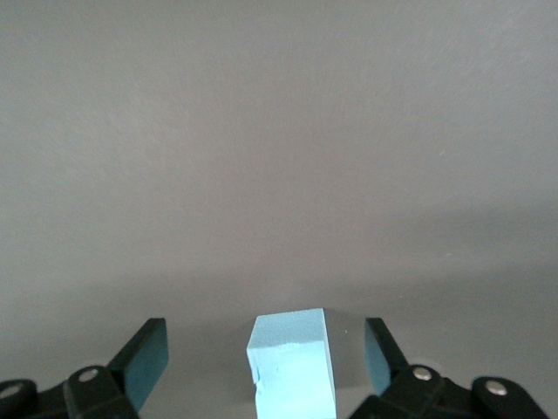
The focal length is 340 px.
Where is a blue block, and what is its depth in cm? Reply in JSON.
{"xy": [292, 367], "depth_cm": 24.4}
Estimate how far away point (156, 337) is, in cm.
14.1
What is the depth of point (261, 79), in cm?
27.6
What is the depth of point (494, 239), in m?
0.28
